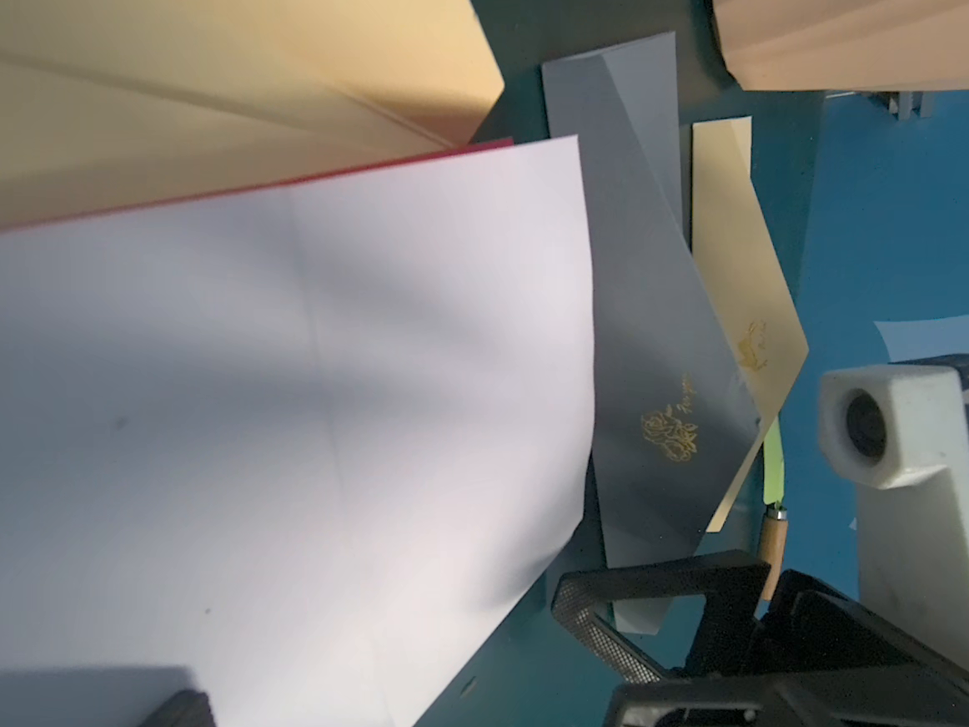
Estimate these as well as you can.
Say whether the grey envelope is left of the gripper. No
Would the grey envelope remain out ahead of the end effector after it moves 6 cm forward? Yes
